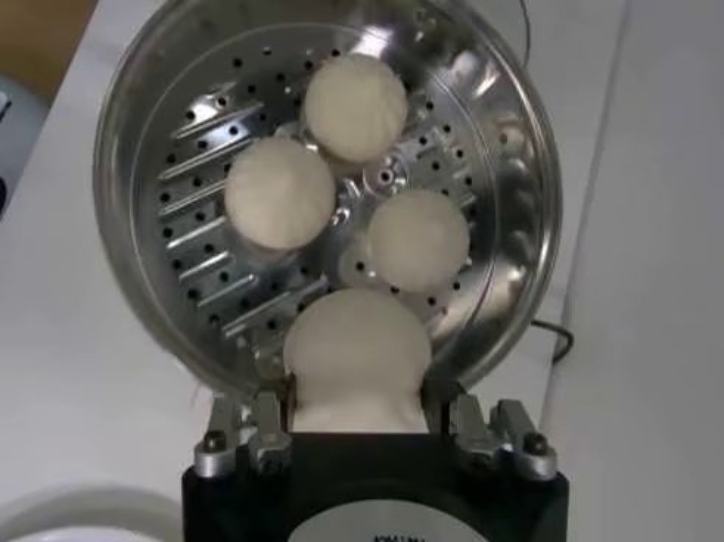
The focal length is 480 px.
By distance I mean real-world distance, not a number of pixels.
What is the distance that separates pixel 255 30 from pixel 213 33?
4.0 centimetres

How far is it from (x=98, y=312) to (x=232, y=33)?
28.2 centimetres

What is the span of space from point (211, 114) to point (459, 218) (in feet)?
0.636

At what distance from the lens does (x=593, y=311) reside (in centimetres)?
57.2

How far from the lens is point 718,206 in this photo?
63.2 centimetres

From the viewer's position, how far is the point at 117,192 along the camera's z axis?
260 mm

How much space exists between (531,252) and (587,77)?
0.420 meters

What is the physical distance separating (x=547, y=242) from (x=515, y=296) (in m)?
0.043

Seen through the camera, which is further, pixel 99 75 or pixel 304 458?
pixel 99 75

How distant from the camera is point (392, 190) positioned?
1.238ft

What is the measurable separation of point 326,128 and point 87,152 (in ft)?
0.907

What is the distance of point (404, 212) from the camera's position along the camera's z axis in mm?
339

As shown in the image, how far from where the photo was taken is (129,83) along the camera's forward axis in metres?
0.270

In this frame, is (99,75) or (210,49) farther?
(99,75)

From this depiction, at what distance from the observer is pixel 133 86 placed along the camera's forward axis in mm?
279

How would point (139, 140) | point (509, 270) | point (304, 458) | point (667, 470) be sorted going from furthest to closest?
point (667, 470), point (509, 270), point (139, 140), point (304, 458)

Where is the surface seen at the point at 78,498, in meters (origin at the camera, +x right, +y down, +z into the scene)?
(-0.257, 0.206, 0.419)

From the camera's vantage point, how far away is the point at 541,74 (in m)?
0.624

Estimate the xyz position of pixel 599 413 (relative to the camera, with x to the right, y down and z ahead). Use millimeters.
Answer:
(268, 161, 557)

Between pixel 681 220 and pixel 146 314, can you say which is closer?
pixel 146 314

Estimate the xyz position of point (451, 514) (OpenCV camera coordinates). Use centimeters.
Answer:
(2.4, 6.5, 12.9)

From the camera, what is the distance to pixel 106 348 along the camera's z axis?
0.442m

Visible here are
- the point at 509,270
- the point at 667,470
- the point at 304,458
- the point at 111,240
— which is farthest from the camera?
the point at 667,470
